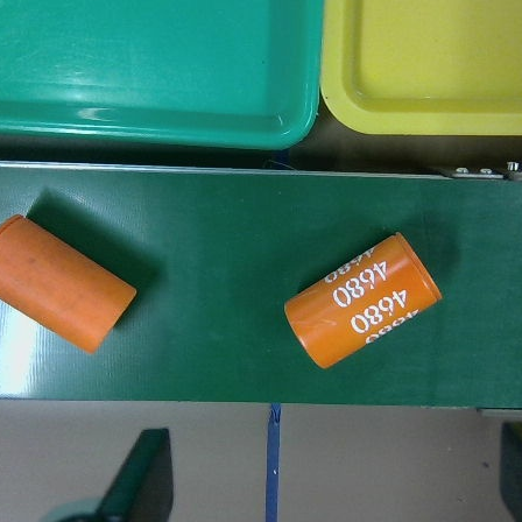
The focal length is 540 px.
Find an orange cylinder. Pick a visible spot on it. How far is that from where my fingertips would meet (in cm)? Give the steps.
Where the fingertips would meet: at (332, 437), depth ≈ 16.0 cm
Orange cylinder: at (22, 265), depth ≈ 30.6 cm
Ahead = object depth − fingertip depth = 30.6 − 16.0 = 14.6 cm
Right of the fingertips ≈ -16.4 cm
Down from the fingertips ≈ -4.5 cm
Distance = √(ahead² + right² + down²) = √(14.6² + (-16.4)² + (-4.5)²) = 22.4 cm
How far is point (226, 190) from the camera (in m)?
0.320
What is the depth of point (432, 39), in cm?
36.5
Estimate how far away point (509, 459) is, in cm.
14.0
